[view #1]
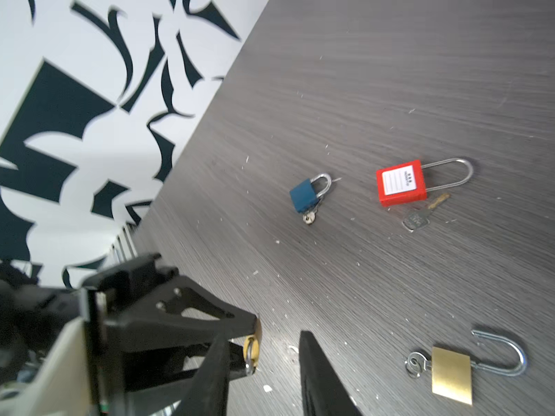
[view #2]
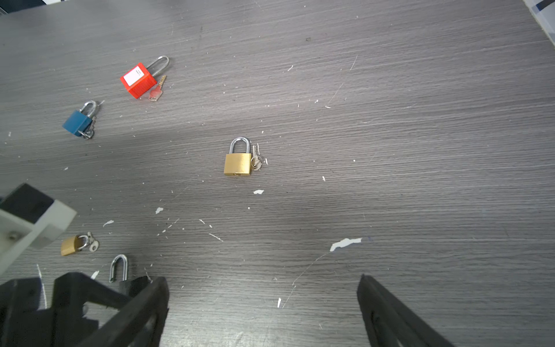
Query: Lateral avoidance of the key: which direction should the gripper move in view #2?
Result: right
